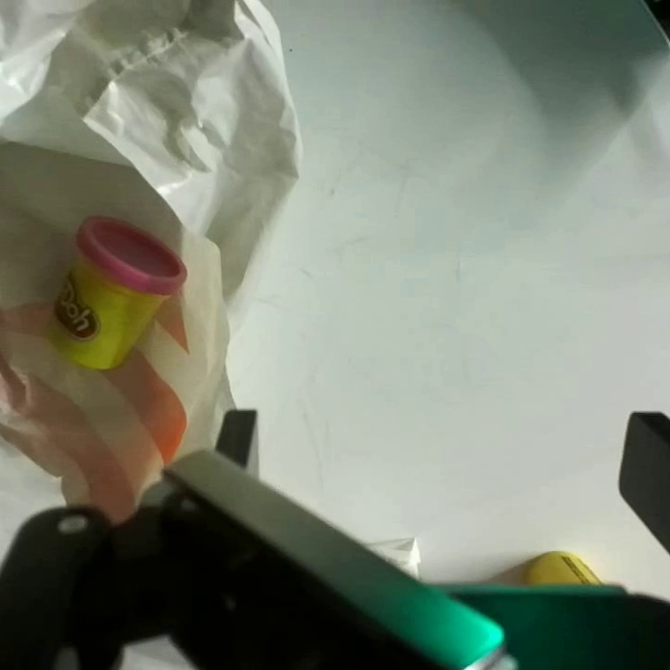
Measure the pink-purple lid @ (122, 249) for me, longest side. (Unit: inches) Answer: 2.1
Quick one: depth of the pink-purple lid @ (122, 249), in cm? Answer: 32.0
